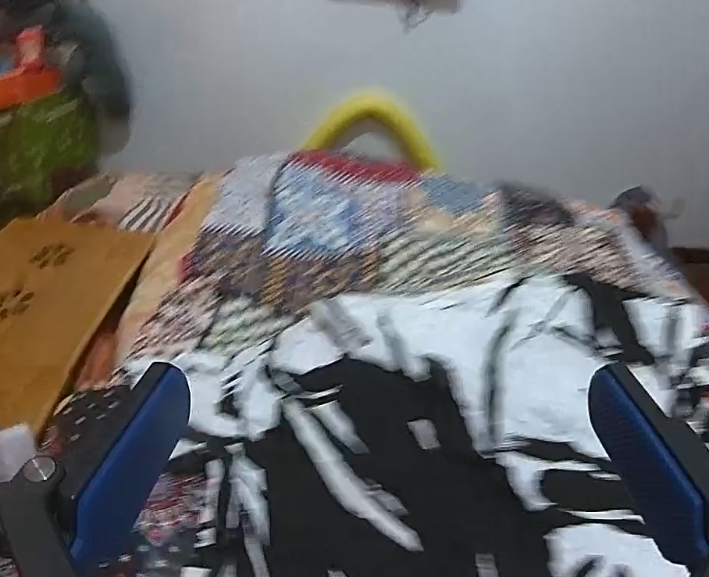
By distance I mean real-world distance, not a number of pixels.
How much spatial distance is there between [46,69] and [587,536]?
1668 millimetres

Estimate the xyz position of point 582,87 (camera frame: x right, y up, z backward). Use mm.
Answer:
(791, 685, -1422)

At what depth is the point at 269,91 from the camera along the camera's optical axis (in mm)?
1484

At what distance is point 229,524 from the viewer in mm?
316

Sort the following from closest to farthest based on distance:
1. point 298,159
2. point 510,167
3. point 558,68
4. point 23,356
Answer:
point 23,356
point 298,159
point 558,68
point 510,167

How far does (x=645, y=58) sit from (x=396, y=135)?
0.967m

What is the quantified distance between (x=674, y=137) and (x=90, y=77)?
2152 mm

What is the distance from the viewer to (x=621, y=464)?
91 millimetres

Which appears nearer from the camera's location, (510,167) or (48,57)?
(48,57)

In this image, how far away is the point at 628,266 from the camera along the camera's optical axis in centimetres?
71.6

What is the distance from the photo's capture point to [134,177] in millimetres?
1038

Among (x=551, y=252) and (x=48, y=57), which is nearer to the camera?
(x=551, y=252)

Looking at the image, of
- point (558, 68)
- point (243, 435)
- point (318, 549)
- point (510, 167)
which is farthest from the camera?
point (510, 167)

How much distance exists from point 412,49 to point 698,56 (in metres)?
1.119

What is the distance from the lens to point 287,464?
14.05 inches

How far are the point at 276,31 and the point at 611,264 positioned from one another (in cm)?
123.5

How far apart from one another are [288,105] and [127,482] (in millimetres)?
1571

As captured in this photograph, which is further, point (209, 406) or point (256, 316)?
point (256, 316)

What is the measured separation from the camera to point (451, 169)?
161.6 centimetres

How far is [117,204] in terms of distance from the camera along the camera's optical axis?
0.916 metres

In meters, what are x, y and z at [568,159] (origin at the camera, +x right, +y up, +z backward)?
(0.778, 0.459, -1.575)

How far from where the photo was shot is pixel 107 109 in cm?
144.1

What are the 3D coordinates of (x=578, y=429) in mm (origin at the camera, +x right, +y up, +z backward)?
(187, -125, -364)
